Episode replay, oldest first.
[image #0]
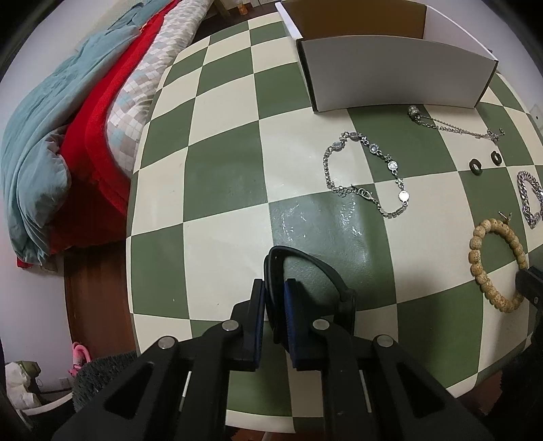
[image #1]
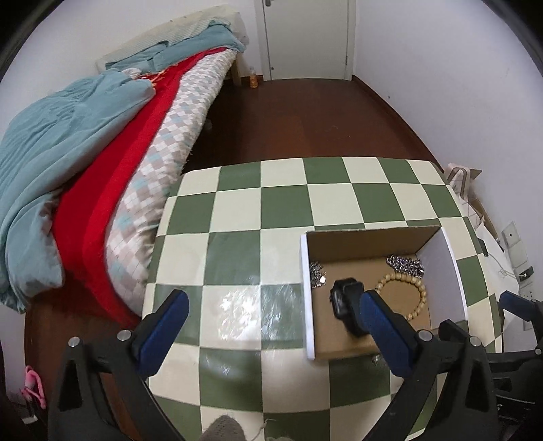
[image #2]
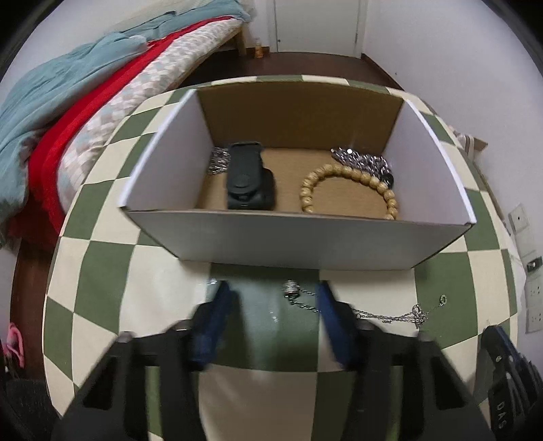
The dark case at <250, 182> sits 10.5 cm from the camera.
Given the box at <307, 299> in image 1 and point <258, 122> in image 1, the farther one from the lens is point <258, 122> in image 1.
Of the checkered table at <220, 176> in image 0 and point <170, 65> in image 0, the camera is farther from point <170, 65> in image 0.
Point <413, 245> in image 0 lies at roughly 11.3 cm from the camera.
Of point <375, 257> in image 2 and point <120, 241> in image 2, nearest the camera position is point <375, 257> in image 2.
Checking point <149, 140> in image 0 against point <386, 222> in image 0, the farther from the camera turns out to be point <149, 140> in image 0.
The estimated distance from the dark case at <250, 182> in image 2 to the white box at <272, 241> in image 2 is 3.3 cm.
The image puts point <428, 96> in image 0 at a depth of 11.4 cm.
